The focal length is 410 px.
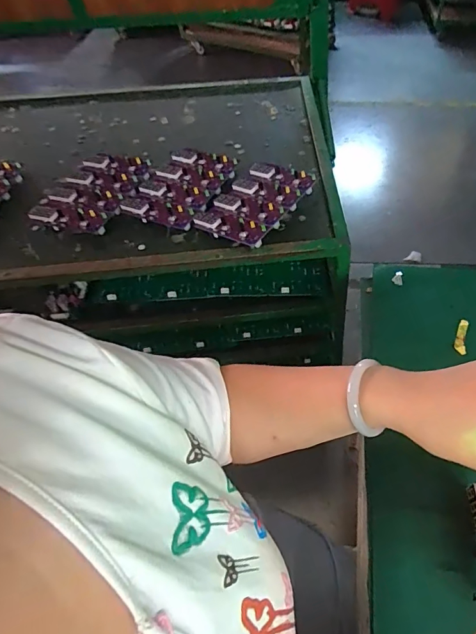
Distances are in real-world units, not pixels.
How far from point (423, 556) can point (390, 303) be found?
32.2cm

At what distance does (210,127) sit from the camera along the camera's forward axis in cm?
83.7

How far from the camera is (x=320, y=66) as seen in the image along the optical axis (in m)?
0.880

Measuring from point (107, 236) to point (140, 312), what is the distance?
13.7 cm

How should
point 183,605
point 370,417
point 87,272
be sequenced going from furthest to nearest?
point 87,272
point 370,417
point 183,605

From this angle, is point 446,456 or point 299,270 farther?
point 299,270

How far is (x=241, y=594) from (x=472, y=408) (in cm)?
19.2

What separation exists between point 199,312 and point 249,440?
0.370m

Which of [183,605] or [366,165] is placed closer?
[183,605]

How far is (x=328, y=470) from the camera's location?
1.117 meters

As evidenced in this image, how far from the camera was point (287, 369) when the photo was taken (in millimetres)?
393

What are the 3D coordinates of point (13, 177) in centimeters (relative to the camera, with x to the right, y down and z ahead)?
(-36.2, -23.8, 77.7)

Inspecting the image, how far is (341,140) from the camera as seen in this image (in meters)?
2.143

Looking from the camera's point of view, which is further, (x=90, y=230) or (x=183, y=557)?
(x=90, y=230)

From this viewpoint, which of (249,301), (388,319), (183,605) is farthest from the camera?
(249,301)

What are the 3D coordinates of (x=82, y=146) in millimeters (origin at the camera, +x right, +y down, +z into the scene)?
(-279, -327, 848)

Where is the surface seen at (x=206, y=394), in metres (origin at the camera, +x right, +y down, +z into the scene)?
(-0.022, 0.067, 0.373)

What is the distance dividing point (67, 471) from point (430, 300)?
1.604ft

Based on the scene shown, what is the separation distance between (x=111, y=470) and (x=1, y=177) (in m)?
0.689

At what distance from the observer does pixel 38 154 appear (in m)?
0.842

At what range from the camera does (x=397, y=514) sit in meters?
0.398

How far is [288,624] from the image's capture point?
0.949ft

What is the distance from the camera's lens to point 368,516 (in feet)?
1.346
